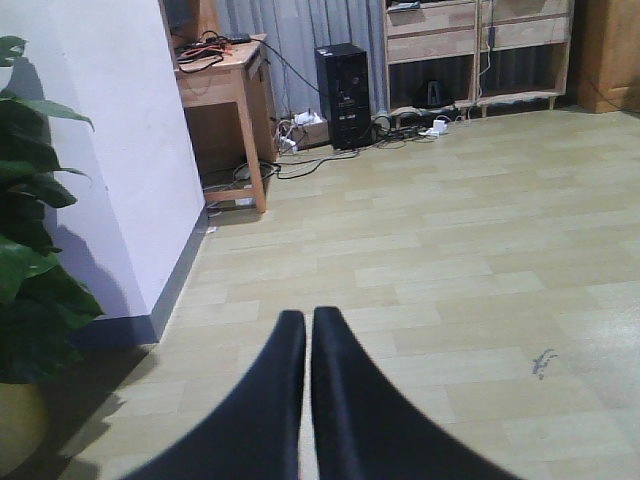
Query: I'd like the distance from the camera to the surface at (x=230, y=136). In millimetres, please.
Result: Maybe 3086 mm.
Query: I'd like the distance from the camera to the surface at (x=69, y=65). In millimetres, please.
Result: Maybe 1243 mm.
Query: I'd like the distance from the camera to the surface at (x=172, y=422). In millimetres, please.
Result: Maybe 1143 mm.
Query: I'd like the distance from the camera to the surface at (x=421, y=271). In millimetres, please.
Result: Maybe 1795 mm.
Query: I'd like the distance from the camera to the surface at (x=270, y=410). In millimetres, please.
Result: Maybe 76 mm.
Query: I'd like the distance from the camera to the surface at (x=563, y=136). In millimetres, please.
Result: Maybe 2899 mm.
